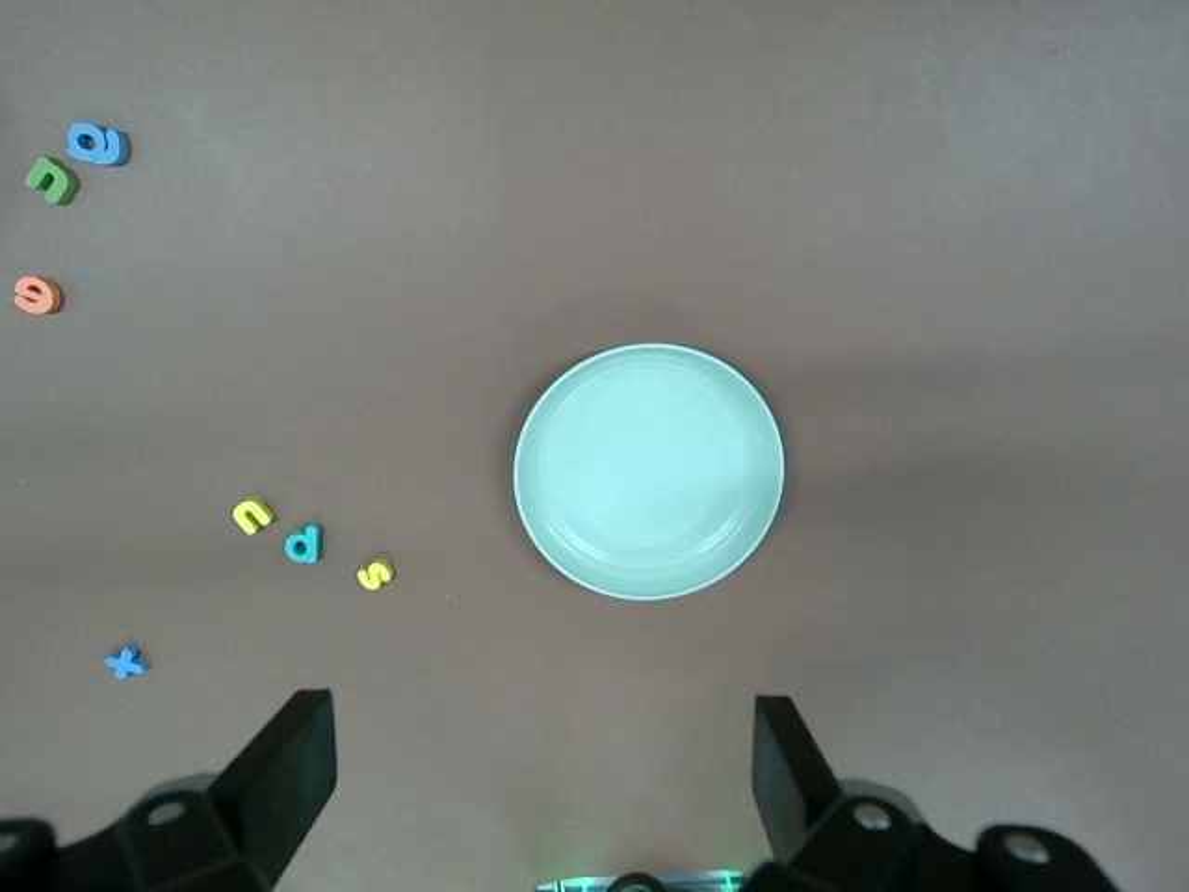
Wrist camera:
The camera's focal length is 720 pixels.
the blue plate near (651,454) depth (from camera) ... 21.5 in
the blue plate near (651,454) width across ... 7.9 in
